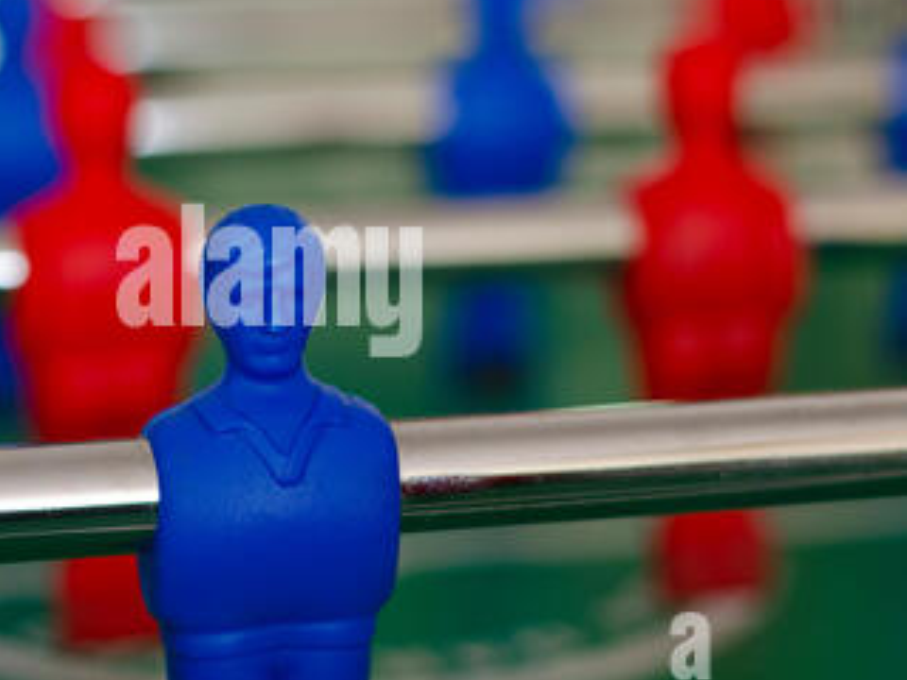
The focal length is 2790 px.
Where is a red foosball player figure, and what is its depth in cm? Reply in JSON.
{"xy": [86, 313], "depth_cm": 42.5}
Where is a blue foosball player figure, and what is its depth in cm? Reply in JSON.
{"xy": [270, 494], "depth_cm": 34.4}
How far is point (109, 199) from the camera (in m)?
0.431
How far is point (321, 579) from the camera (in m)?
0.348
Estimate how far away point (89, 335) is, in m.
0.426
